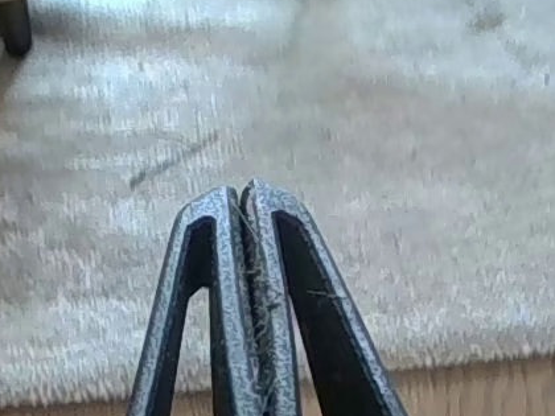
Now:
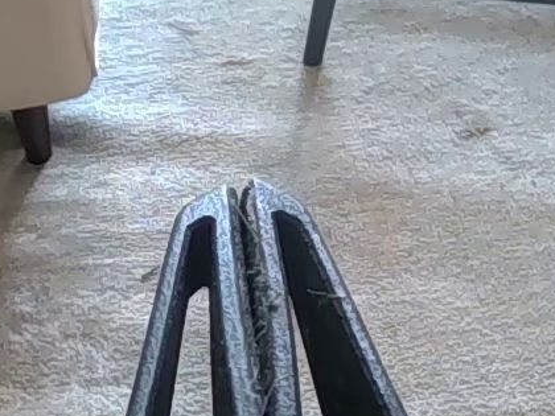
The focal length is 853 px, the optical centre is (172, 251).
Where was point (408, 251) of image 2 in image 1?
[412, 154]
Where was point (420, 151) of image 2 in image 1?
[428, 44]
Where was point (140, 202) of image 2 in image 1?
[127, 101]
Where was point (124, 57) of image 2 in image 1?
out of view
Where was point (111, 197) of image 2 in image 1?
[96, 95]
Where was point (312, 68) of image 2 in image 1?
out of view
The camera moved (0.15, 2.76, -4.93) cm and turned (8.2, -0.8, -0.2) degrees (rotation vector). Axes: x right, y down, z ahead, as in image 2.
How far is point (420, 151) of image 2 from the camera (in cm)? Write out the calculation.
Match in image 1: (428, 44)
Lens distortion: small
Without the rotation = (428, 44) rotated by (-8.2, 0.8, 0.2) degrees = (435, 170)
Parallax in y = 170 - 151 = 19 px
Pixels from centre = 170 - 251 = -81 px
Depth = (focal length * move down - pixels from centre * move ahead) / parallax = (853 * 2.76 - (-81) * (-4.93)) / 19 = (2354.28 - 399.33) / 19 = 1954.95 / 19 = 102.9 cm
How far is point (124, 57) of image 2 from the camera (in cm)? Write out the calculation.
Match in image 1: out of view, so can't triangulate
Depth by eye: about 119.4 cm
